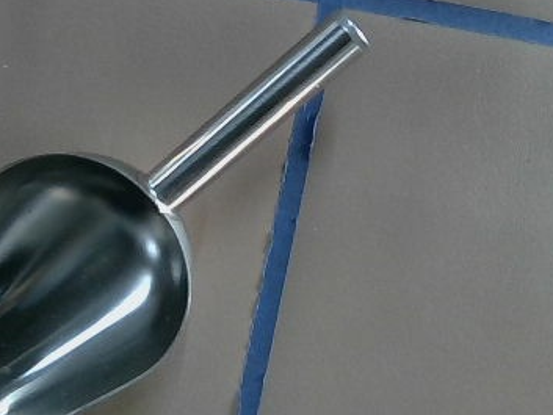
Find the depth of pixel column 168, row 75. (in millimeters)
308 mm
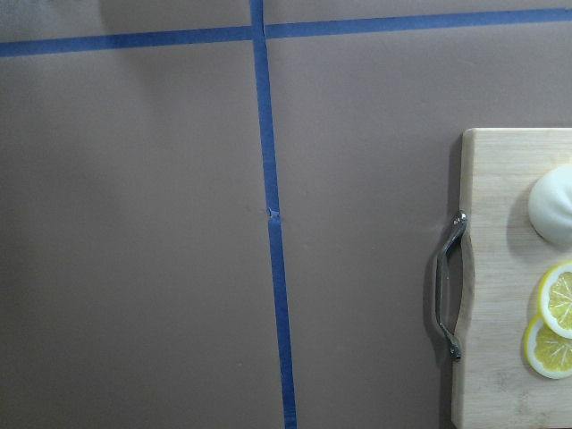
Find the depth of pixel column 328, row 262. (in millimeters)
326 mm
